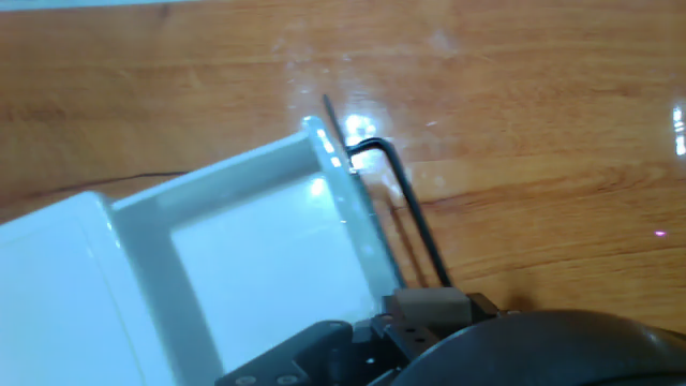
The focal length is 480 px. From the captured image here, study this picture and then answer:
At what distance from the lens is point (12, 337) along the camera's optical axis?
26.0cm

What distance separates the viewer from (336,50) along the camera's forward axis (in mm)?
468

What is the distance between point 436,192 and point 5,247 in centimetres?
33.3

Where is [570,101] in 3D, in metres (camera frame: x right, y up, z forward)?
(0.208, 0.088, 0.459)

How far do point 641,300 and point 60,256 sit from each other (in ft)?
1.527

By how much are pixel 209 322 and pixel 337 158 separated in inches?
6.50

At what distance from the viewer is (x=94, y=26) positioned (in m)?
0.476

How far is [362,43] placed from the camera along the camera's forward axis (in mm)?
467

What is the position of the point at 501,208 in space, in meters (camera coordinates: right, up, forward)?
(0.142, -0.013, 0.455)

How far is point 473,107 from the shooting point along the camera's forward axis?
1.512 feet

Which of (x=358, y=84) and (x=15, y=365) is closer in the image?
(x=15, y=365)

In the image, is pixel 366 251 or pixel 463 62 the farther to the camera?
pixel 463 62

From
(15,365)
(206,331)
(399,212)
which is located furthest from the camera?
(399,212)

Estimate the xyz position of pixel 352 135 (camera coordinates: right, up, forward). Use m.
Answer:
(0.002, 0.057, 0.463)

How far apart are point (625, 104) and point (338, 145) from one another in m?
0.326

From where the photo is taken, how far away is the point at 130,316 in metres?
0.258

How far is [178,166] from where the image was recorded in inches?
18.36

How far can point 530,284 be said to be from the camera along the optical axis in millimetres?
450

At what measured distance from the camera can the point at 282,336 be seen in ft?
1.150

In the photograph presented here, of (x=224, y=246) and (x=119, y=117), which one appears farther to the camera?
(x=119, y=117)

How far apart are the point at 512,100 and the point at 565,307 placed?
198 millimetres

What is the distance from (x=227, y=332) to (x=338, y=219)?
0.114 meters

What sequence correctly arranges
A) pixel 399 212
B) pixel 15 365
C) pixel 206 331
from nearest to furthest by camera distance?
pixel 15 365, pixel 206 331, pixel 399 212
